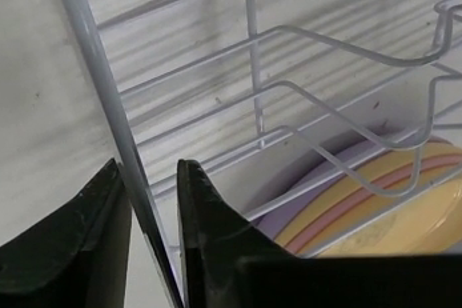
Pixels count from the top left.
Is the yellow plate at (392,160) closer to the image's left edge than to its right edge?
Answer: no
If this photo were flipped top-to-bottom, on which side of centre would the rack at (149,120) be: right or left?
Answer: left
